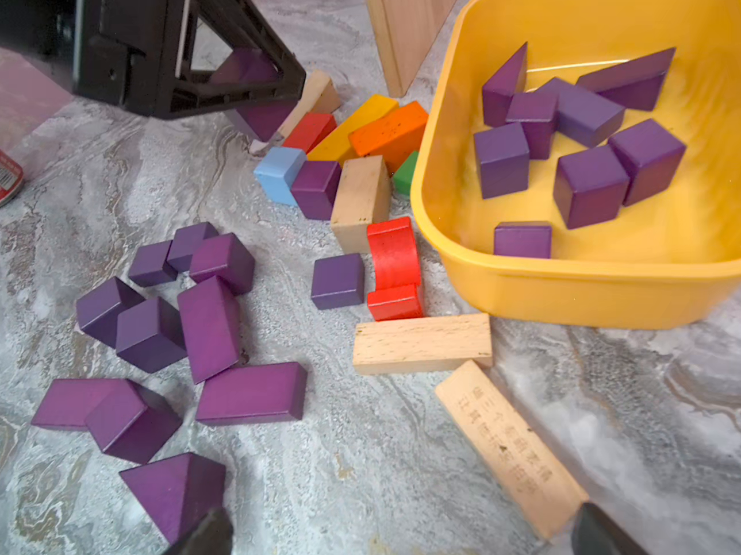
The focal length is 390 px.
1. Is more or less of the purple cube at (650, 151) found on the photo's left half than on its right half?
less
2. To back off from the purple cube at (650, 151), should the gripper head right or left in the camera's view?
left
